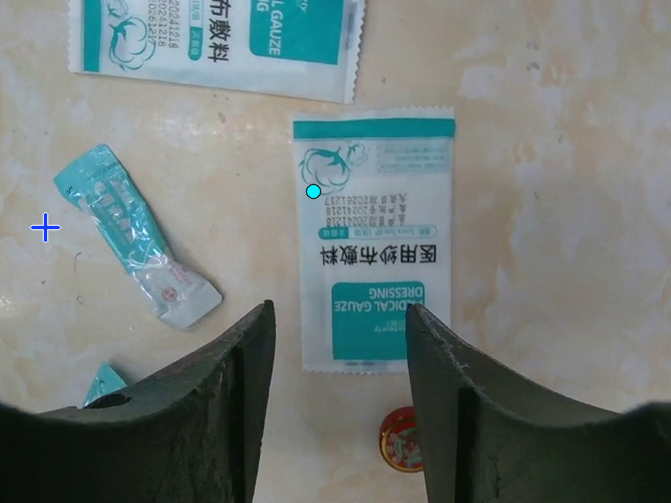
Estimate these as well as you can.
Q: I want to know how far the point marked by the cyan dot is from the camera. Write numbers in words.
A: seventeen centimetres
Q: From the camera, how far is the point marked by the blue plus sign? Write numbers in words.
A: eighteen centimetres
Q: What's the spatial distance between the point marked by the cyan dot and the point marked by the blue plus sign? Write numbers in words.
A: eleven centimetres
